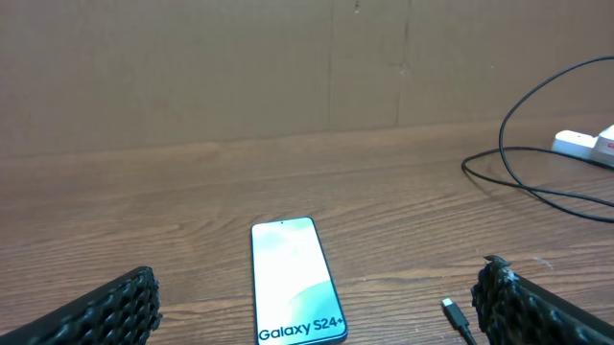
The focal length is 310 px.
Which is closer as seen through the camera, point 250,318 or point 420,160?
point 250,318

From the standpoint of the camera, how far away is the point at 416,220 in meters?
0.393

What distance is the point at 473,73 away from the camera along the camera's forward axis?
0.640 metres

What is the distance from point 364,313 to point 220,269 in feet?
0.504

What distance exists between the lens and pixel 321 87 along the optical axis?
607 mm

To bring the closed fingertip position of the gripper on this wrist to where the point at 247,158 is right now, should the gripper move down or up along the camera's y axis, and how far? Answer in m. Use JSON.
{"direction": "up", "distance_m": 0.060}

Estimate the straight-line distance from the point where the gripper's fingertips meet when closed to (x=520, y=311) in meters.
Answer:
0.056

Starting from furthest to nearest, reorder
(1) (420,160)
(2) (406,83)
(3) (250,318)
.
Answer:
(2) (406,83) → (1) (420,160) → (3) (250,318)

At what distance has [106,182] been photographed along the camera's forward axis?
0.492m

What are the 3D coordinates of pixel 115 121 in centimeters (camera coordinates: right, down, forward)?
(-35.8, -9.7, 57.7)

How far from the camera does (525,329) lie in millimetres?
73

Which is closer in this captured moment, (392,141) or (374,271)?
(374,271)

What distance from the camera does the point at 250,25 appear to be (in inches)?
21.17

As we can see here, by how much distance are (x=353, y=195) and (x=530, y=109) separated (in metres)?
0.540

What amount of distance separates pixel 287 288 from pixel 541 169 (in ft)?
1.506

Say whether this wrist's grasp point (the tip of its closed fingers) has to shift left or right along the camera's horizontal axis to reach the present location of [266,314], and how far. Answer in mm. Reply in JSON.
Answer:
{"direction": "left", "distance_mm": 36}

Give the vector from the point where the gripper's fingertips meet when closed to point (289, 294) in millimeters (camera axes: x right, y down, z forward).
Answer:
(-16, 80, 197)

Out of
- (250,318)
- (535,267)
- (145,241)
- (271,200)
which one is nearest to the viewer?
(250,318)

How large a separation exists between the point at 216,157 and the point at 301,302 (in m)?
0.350

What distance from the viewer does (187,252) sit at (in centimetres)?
35.4

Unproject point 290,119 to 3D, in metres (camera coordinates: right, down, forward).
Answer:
(-0.035, -0.108, 0.627)

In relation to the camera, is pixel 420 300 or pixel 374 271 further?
pixel 374 271

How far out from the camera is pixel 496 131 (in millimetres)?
630

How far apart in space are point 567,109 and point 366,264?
711 millimetres

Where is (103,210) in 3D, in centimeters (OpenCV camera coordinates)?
(-28.3, 5.1, 42.8)

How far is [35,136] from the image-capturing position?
0.568 meters

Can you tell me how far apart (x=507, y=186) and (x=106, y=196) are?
0.592m
